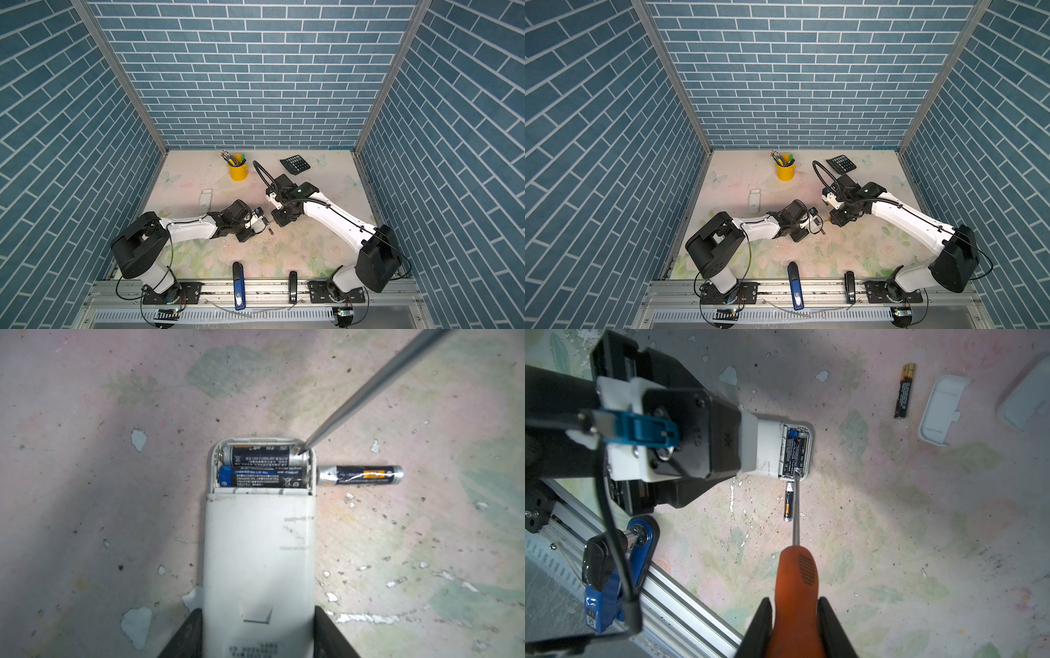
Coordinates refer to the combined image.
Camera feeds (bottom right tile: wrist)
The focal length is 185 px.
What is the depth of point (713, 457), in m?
0.071
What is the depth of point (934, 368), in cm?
17.5
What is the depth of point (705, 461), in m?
0.071
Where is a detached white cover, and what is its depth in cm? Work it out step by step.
Location: (941, 410)
Endpoints: (927, 403), (959, 414)
Size in pixels = sqrt((959 - 927)^2 + (414 - 403)^2) = 34 px
True size ≈ 3.1 cm
Depth = focal length * true size / size in pixels = 185 * 3.1 / 34 = 16.9 cm
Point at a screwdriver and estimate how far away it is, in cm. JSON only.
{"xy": [798, 571], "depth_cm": 8.7}
